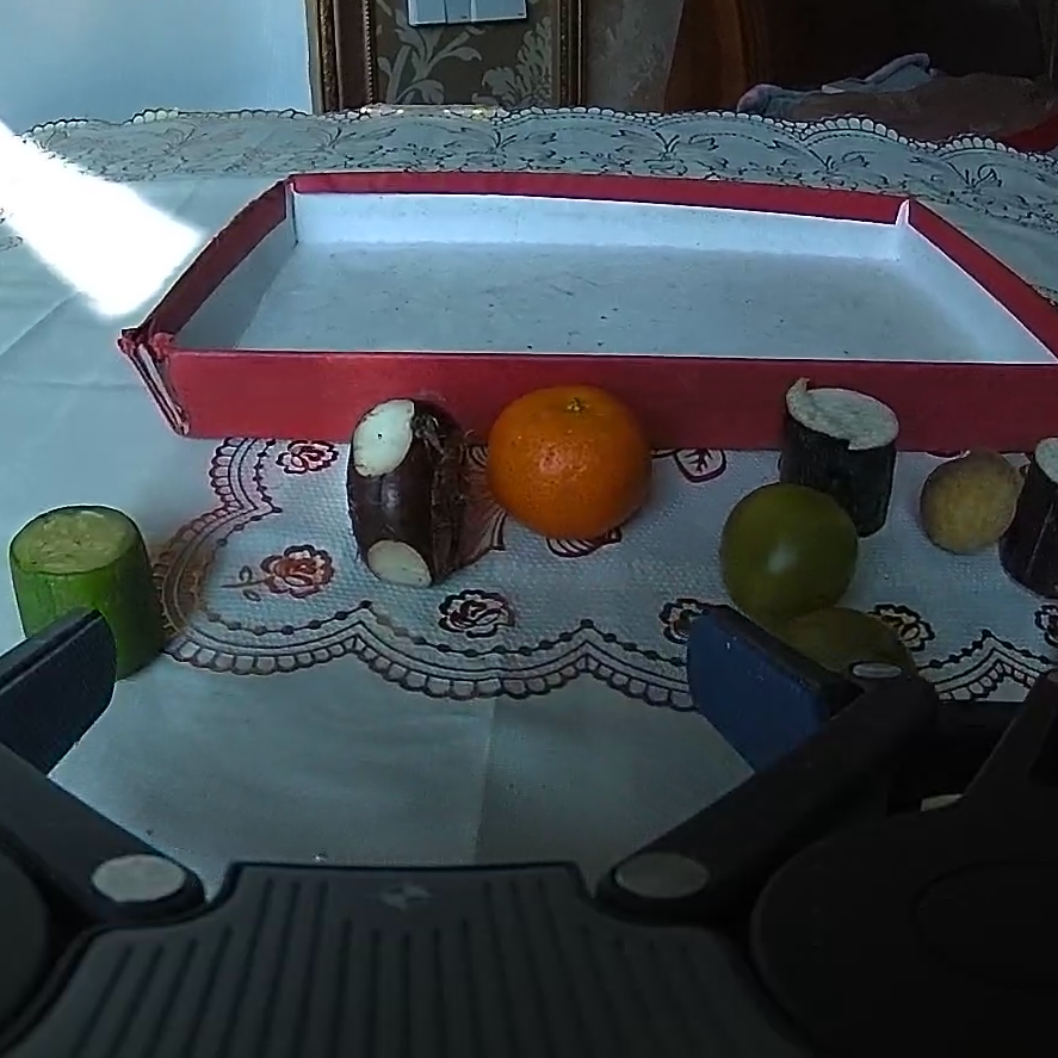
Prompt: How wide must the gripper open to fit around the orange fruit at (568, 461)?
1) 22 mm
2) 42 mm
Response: 2)

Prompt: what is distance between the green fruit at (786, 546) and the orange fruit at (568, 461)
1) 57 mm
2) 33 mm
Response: 1)

